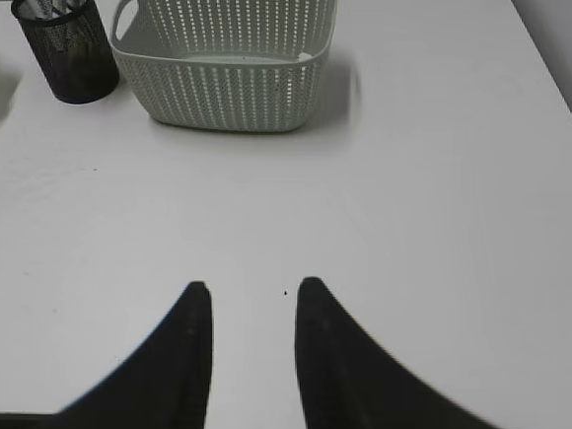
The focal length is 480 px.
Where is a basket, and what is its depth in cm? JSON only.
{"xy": [214, 64], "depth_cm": 40.5}
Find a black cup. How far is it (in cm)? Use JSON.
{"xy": [63, 30], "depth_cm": 46.5}
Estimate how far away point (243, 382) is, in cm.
33.4
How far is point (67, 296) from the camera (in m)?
0.384
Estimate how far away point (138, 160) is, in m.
0.468
